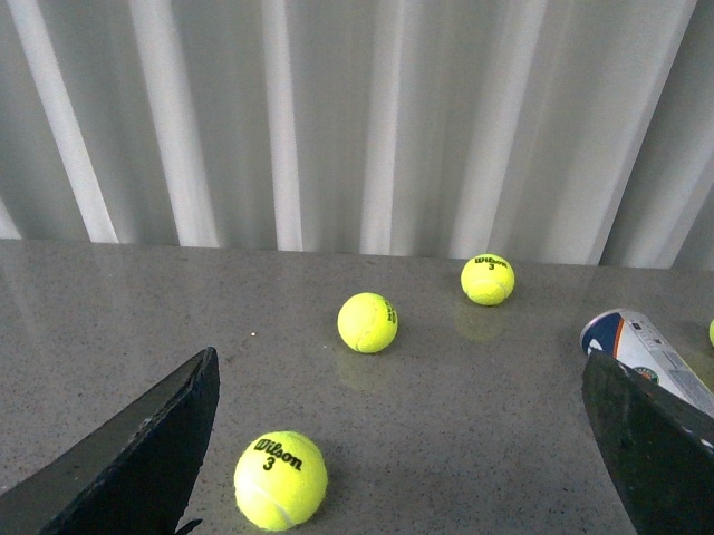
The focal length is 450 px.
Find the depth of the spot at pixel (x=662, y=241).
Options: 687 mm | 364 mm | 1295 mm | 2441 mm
687 mm
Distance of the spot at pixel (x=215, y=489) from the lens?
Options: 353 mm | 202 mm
353 mm
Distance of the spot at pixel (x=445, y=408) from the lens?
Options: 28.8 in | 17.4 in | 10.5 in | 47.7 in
17.4 in
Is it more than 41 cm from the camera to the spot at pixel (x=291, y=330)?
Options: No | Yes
Yes
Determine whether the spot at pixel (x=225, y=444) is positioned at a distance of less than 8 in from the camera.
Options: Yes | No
No
